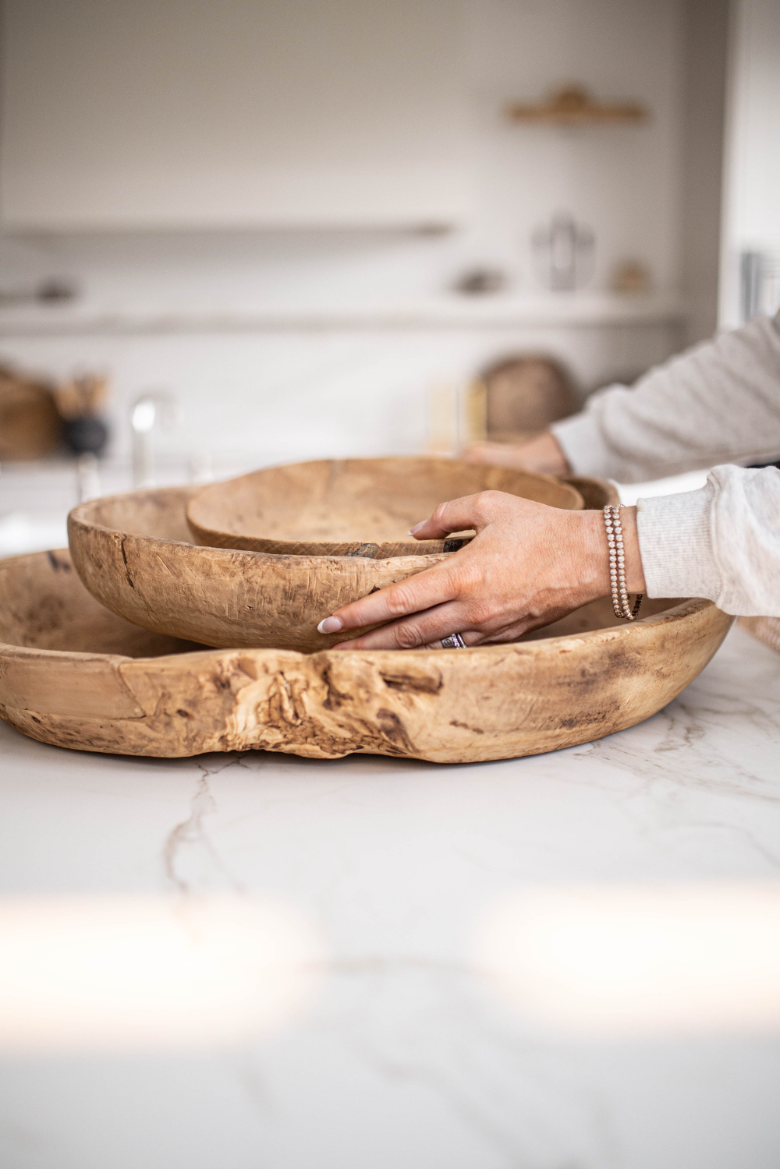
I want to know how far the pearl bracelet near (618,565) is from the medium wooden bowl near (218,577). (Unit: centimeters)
21.8 cm
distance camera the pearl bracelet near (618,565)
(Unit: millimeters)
590 mm
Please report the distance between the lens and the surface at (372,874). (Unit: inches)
18.5 in
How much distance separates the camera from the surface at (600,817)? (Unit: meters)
0.513 m
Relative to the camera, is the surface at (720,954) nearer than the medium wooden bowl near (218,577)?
yes
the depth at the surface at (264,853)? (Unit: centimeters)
48.5 cm
